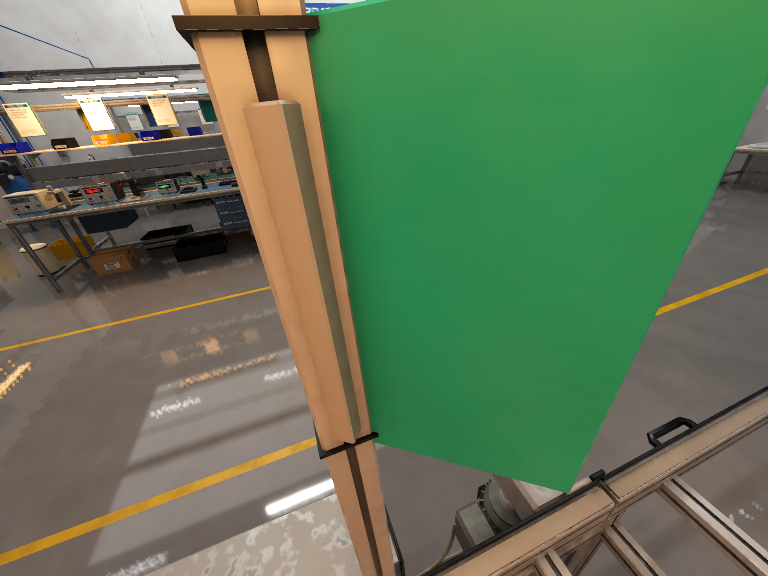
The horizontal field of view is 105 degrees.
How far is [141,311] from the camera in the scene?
2873 millimetres

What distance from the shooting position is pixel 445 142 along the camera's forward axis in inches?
5.01

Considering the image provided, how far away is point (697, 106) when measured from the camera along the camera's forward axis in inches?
3.90

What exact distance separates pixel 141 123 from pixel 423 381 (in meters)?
8.207

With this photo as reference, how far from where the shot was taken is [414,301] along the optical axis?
0.175 metres

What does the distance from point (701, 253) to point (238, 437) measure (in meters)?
4.408

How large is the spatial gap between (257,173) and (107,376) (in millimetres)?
2862

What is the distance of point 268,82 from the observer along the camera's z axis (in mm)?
129

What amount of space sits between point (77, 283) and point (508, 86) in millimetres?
5071

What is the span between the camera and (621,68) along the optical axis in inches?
3.93

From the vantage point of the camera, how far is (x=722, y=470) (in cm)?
131.1

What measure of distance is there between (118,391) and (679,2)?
2794 millimetres

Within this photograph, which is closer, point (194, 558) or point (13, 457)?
point (194, 558)

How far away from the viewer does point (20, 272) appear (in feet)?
13.119

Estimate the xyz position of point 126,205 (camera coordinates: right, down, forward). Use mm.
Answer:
(-2773, -888, 3181)

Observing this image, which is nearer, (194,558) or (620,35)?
(620,35)

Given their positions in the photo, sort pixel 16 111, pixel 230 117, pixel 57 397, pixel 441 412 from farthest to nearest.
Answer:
pixel 16 111 > pixel 57 397 > pixel 441 412 > pixel 230 117

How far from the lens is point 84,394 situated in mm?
1998

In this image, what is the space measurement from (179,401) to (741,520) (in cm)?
280.5

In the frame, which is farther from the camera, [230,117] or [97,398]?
[97,398]

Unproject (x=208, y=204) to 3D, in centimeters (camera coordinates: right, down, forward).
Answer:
(-395.4, -188.1, 665.7)

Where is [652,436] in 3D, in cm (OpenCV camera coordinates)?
(61.2, 33.8, 67.3)

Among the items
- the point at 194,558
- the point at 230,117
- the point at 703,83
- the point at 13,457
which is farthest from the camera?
the point at 13,457
